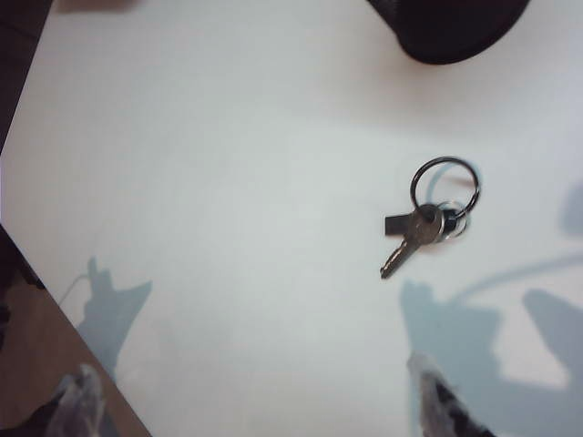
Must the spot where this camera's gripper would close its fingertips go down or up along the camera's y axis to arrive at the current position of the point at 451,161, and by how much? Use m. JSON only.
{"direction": "up", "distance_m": 0.069}

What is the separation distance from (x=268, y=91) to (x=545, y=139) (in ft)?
0.73

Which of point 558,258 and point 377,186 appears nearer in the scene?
point 558,258

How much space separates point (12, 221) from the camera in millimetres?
723

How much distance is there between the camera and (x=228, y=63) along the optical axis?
0.41m

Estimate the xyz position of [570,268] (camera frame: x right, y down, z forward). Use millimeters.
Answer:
(128, 24, 194)

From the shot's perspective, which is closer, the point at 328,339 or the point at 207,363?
the point at 328,339

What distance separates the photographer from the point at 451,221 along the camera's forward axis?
8.93 inches

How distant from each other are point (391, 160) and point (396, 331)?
0.11 metres

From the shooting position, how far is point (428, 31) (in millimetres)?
257

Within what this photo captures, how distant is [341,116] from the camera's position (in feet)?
0.99

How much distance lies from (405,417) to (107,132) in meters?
0.49

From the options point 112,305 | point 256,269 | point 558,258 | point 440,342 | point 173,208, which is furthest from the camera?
point 112,305

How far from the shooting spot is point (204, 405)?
0.33m

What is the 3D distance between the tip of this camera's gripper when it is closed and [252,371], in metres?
0.23

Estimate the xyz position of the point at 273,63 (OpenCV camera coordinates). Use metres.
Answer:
(-0.020, -0.134, 0.362)

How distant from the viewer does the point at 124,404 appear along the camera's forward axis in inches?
15.66

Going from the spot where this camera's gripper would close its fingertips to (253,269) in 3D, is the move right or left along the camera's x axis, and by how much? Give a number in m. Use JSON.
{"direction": "left", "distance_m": 0.025}

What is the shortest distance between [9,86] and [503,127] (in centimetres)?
127.3

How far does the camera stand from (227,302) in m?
0.34

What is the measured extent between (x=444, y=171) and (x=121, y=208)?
0.38 meters

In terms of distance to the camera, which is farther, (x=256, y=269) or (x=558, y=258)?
(x=256, y=269)

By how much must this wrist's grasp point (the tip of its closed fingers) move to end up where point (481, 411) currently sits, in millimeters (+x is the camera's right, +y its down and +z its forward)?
(100, 59, 110)

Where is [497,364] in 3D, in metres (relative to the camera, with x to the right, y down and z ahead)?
(0.099, 0.073, 0.206)

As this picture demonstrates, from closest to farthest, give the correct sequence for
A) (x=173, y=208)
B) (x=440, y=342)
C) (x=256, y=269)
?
(x=440, y=342)
(x=256, y=269)
(x=173, y=208)

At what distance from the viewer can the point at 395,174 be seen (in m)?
0.26

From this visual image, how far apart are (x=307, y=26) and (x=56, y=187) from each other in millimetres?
476
